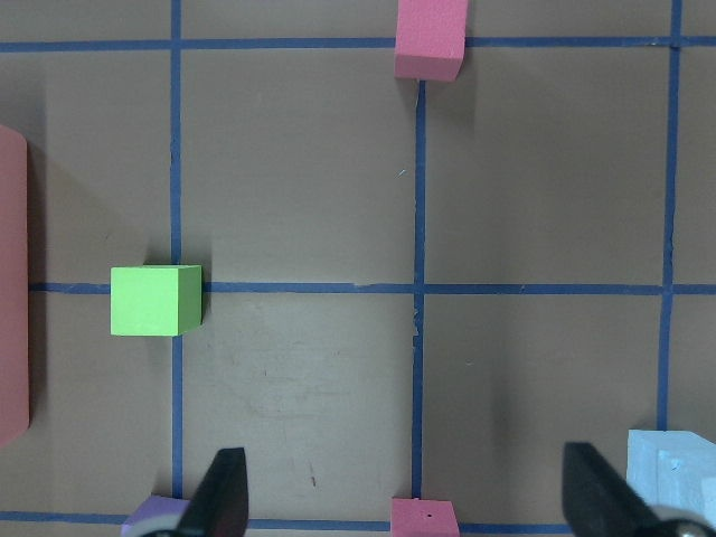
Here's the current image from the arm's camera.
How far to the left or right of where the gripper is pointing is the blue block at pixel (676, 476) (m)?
right 0.254
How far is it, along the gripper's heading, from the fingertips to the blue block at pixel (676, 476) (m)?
0.266
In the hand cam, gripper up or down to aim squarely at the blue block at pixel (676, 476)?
down
